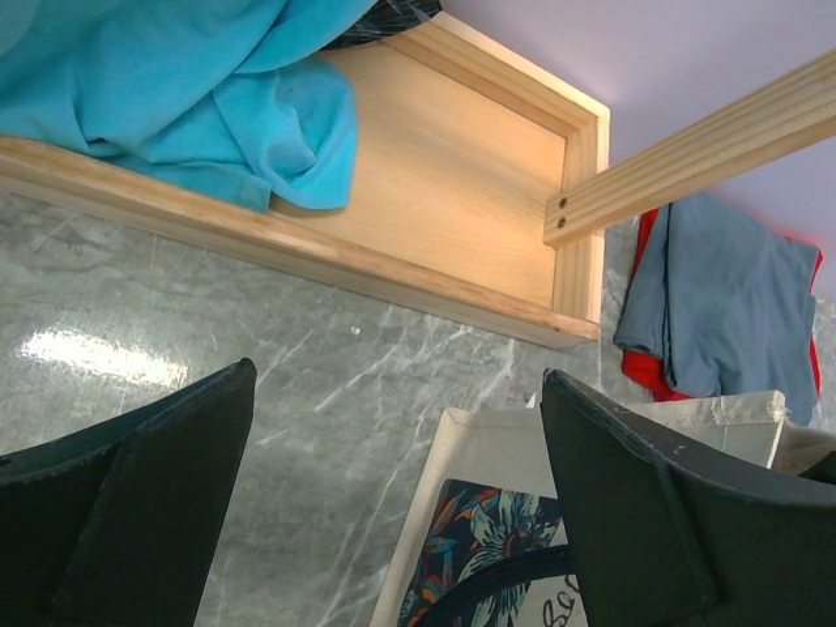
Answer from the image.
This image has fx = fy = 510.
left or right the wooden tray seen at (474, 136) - right
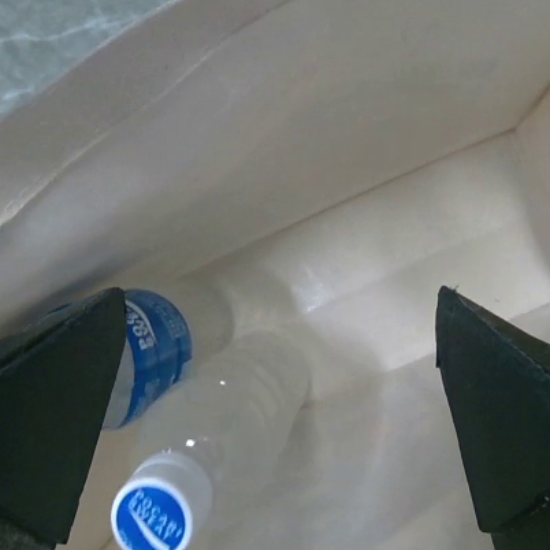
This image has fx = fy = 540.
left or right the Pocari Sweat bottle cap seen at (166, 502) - left
